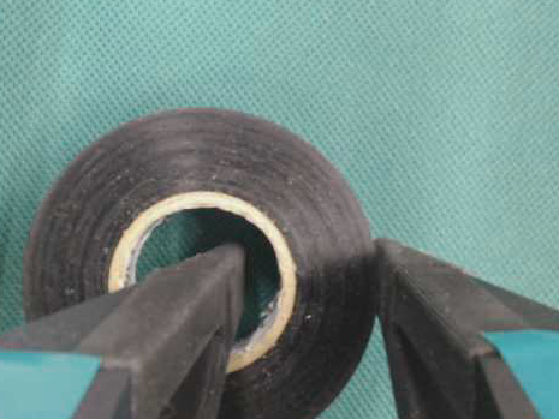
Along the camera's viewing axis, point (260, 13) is 16.4 centimeters out.
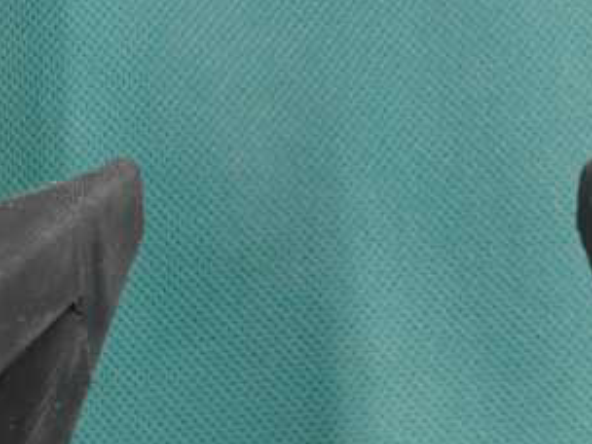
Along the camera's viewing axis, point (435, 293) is 21.0 centimeters out.
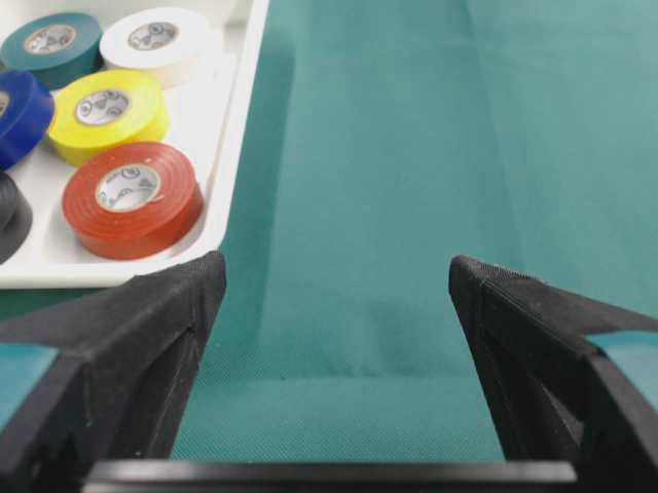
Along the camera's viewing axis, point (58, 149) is 40.2 centimeters out.
